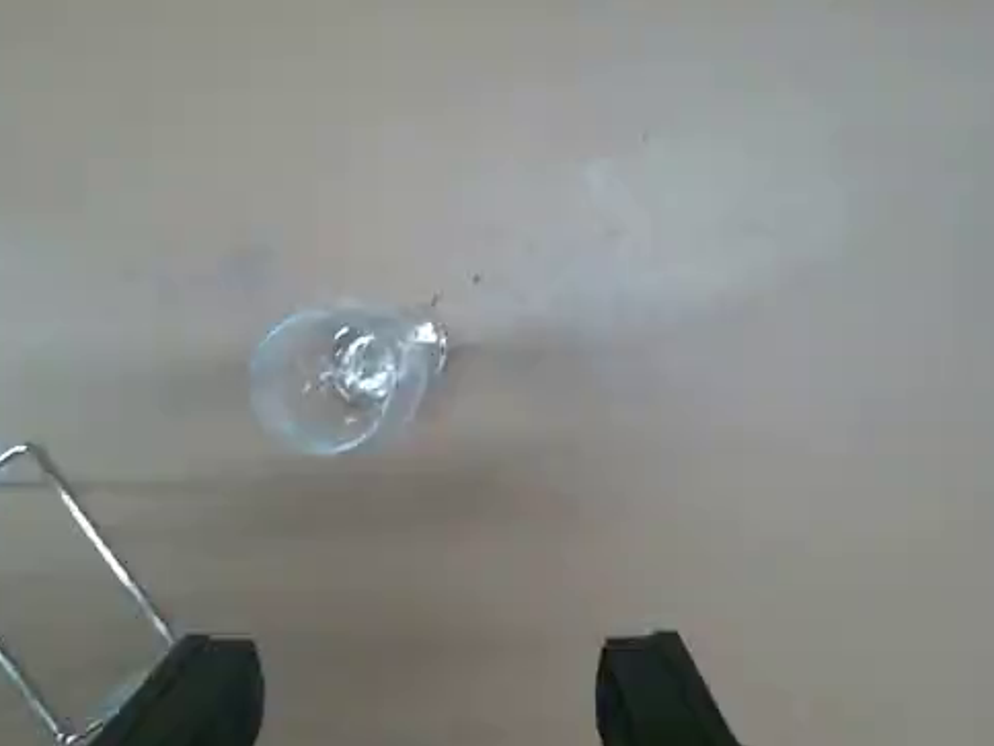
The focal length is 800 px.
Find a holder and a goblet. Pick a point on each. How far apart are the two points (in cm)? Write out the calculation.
Holder: pixel (27, 584), depth ≈ 57.2 cm
Goblet: pixel (339, 377), depth ≈ 54.3 cm
Gap in the image plane ≈ 27.7 cm
Depth gap = 57.2 − 54.3 = 2.9 cm
Straight-line distance = √(gap in the image plane² + depth gap²) = √(27.7² + 2.9²) = 27.9 cm
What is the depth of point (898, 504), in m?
0.537
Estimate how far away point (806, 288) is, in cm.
52.1
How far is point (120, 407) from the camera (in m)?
0.553
